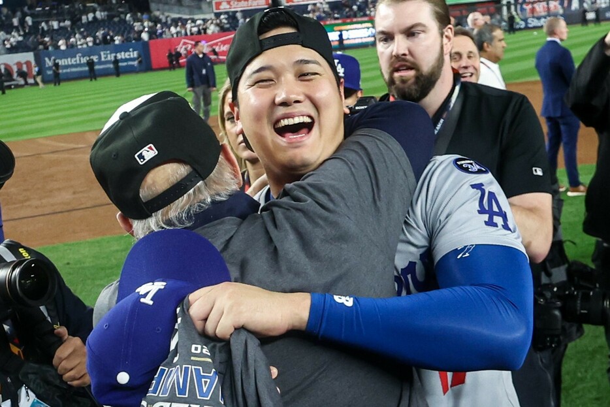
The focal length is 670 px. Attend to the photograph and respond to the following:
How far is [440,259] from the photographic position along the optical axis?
1.15 metres

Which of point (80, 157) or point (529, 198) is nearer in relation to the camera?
point (529, 198)

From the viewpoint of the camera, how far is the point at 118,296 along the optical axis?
1011 millimetres

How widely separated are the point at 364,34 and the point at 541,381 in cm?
1899

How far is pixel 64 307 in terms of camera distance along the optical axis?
2221 mm

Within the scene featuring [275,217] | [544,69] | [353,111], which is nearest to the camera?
[275,217]

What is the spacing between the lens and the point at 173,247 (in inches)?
38.8

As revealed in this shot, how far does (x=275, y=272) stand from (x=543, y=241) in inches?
46.7

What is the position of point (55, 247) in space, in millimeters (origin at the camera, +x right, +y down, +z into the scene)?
(-2683, 471, 7180)

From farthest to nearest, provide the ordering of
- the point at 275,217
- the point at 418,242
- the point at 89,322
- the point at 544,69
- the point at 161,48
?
the point at 161,48, the point at 544,69, the point at 89,322, the point at 418,242, the point at 275,217

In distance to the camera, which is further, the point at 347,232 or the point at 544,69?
the point at 544,69

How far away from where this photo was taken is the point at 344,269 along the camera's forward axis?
102 cm

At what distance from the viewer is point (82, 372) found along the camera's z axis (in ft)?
6.39

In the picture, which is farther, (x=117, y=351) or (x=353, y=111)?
(x=353, y=111)

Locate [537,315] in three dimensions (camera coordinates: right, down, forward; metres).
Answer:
(0.73, 0.35, 2.08)

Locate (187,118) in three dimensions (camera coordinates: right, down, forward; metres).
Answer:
(-0.20, -0.14, 1.12)

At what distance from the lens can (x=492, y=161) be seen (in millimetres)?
2061

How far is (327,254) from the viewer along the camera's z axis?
1005 mm

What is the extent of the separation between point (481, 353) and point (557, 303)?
1247mm

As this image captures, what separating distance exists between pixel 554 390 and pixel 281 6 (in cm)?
202

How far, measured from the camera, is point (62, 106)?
14680 mm

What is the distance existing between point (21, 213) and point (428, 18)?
766 centimetres

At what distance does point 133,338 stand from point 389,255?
43cm
